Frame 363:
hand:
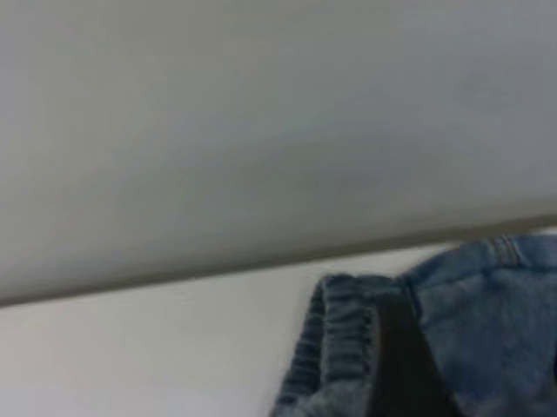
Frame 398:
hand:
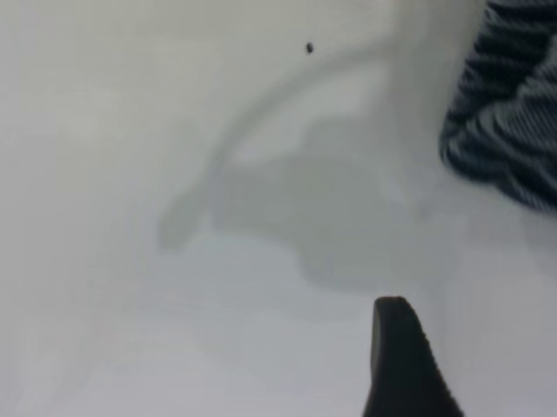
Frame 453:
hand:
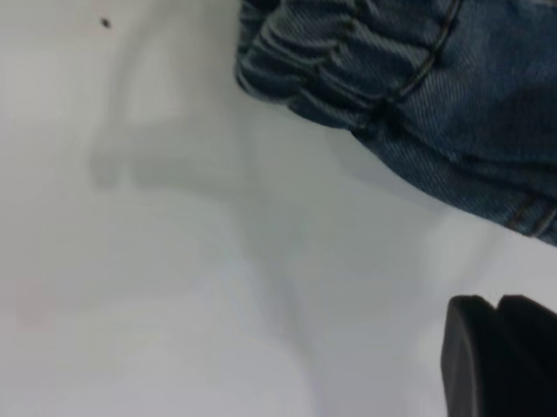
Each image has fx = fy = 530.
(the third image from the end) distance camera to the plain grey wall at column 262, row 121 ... 38.1 cm
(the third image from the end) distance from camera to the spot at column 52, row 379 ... 35.6 cm
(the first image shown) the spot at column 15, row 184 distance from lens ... 41.4 cm
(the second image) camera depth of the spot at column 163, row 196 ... 25.6 cm
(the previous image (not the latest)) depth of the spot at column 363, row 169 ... 24.5 cm
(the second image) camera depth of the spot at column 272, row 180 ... 25.0 cm
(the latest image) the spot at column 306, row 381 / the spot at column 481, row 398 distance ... 23.3 cm
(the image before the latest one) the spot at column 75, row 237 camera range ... 26.5 cm
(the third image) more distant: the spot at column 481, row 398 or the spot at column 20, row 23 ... the spot at column 20, row 23
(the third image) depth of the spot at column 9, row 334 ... 28.1 cm
